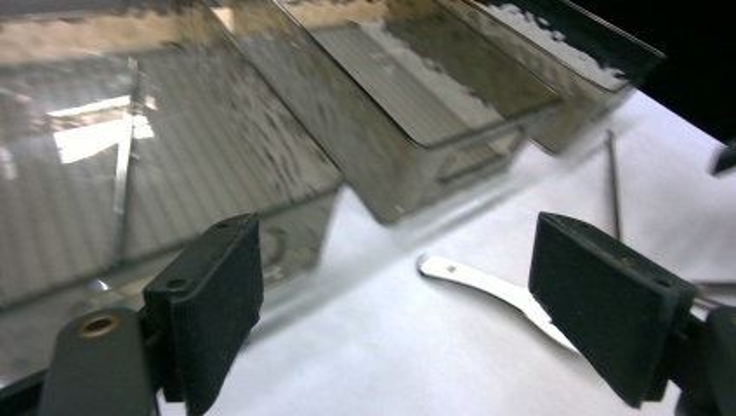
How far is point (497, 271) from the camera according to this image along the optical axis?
0.858 feet

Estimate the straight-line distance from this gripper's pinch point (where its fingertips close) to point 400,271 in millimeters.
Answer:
134

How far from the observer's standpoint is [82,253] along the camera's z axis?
20.2 centimetres

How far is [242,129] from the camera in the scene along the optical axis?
27.3 cm

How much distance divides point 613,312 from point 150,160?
0.877 ft

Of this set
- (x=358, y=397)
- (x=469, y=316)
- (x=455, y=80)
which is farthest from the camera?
(x=455, y=80)

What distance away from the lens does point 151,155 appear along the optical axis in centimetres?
25.3

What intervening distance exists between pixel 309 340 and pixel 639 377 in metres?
0.161

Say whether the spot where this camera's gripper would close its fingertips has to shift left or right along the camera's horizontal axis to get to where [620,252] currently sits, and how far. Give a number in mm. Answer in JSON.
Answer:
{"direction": "right", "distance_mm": 43}

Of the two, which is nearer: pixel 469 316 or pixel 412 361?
pixel 412 361

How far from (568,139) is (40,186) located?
0.403 meters

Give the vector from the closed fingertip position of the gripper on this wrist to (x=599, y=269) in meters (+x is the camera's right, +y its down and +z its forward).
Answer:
(0.038, 0.005, -0.037)

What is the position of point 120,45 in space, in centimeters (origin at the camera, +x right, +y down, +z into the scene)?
(-20.7, -13.6, 31.2)

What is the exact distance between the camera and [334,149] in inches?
10.91

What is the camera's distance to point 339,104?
0.251 meters

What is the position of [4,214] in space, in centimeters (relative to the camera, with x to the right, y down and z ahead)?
(-20.0, 0.3, 20.6)

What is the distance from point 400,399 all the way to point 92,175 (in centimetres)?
22.6

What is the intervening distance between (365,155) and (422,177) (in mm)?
42

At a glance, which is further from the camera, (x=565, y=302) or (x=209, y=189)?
(x=209, y=189)

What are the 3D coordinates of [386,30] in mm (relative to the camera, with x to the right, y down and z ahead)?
(20, -193, 407)

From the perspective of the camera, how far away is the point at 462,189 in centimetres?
29.6

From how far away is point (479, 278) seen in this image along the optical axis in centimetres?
23.9

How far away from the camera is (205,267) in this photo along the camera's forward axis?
0.235 feet

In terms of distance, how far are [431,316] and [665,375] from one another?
16.5 cm

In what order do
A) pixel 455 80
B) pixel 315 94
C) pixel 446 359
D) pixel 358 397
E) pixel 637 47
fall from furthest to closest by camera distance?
pixel 637 47
pixel 455 80
pixel 315 94
pixel 446 359
pixel 358 397

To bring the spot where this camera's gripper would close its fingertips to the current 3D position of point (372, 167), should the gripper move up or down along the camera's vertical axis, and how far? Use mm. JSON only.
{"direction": "up", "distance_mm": 34}

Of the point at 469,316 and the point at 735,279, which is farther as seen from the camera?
the point at 735,279
